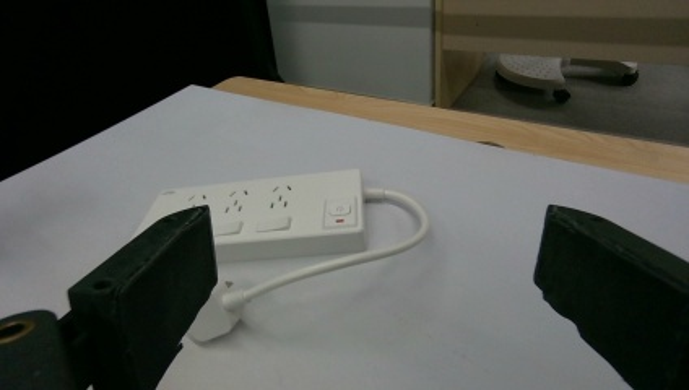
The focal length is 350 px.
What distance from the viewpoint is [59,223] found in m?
0.40

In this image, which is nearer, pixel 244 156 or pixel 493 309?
pixel 493 309

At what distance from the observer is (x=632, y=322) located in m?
0.07

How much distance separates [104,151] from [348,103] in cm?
37.0

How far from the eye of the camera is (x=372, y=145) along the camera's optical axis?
421mm

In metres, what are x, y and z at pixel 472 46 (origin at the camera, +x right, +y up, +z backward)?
(0.491, 0.569, -1.349)

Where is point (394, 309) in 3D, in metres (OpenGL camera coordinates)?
(0.036, -0.082, -0.253)

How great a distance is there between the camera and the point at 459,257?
27.9 centimetres

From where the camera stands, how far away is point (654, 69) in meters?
1.64

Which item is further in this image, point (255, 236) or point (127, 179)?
point (127, 179)

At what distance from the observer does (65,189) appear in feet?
1.48

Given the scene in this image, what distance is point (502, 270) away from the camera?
0.26 m

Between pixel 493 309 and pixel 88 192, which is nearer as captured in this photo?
pixel 493 309

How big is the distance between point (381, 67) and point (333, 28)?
0.27m

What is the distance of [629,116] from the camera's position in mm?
1392

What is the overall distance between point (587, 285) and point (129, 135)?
0.62m

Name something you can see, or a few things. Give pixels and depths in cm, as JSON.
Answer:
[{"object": "strip", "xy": [268, 215], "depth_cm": 31.5}]

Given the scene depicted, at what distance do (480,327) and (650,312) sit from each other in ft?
0.61
